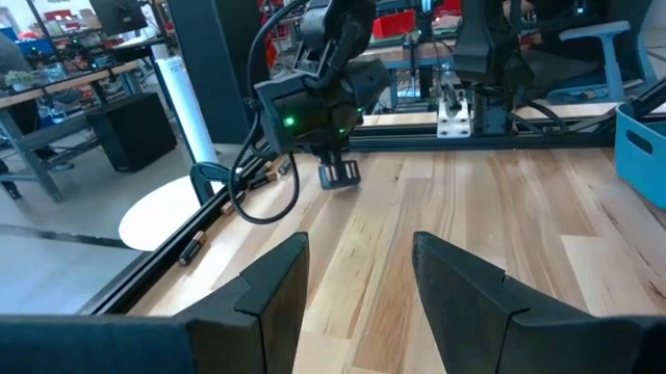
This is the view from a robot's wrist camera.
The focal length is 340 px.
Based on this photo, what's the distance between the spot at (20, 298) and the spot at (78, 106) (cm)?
About 215.0 centimeters
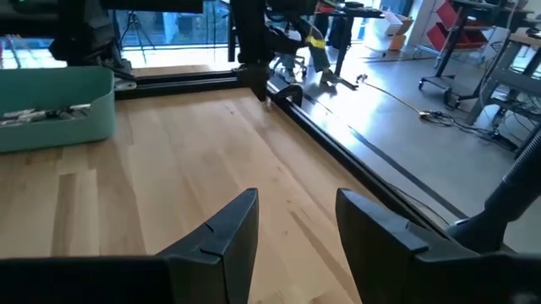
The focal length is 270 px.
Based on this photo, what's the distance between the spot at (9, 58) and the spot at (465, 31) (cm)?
About 478.7 centimeters
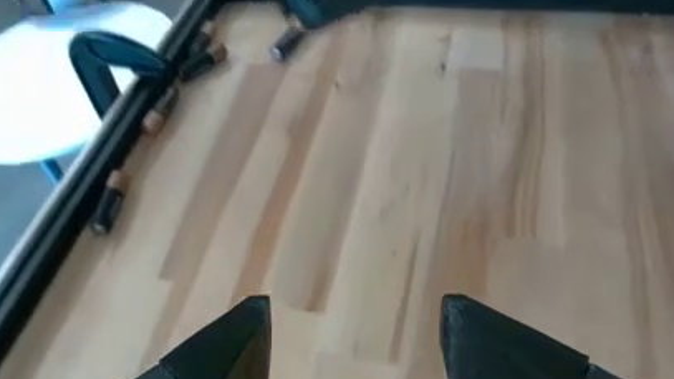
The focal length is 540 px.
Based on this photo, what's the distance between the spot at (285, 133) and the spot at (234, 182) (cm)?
About 6.0 centimeters
